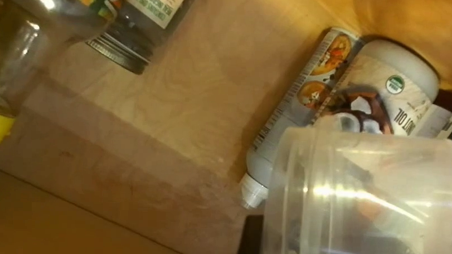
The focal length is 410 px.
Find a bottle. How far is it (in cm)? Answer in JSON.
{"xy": [339, 45], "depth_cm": 37.7}
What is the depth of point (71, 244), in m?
0.338
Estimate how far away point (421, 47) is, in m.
0.312
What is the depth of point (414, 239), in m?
0.139
